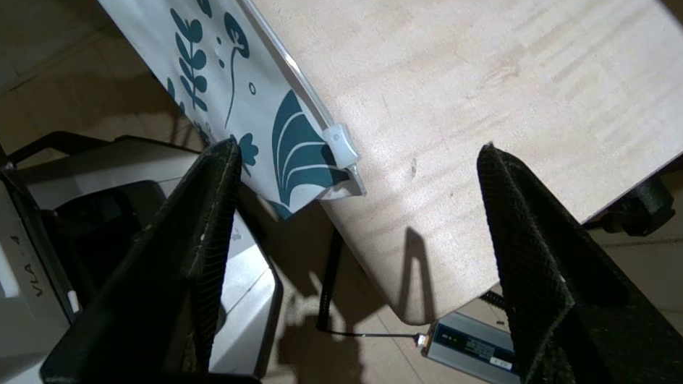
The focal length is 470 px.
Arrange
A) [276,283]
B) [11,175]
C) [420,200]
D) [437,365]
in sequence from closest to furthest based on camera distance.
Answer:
[420,200]
[11,175]
[276,283]
[437,365]

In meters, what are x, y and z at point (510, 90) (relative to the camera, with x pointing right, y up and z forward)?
(0.090, 0.054, 0.246)

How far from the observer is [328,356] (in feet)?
3.20

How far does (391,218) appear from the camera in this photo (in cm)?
23.7

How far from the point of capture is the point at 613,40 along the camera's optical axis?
0.25 metres

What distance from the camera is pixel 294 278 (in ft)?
3.27

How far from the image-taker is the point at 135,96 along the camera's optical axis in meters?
1.06

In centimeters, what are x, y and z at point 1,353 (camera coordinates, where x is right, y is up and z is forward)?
(-22.7, -10.8, 30.2)

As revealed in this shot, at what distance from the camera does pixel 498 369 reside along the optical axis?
939mm

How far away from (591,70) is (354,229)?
0.15 m

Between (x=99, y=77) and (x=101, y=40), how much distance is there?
0.10m

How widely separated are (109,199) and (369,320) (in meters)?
0.56

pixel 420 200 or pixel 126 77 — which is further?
pixel 126 77

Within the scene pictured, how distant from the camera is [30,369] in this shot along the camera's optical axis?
1.227ft

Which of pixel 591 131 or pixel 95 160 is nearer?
pixel 591 131

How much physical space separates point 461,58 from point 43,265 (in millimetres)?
407

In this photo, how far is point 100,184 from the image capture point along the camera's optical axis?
745 millimetres

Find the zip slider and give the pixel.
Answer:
[340,145]
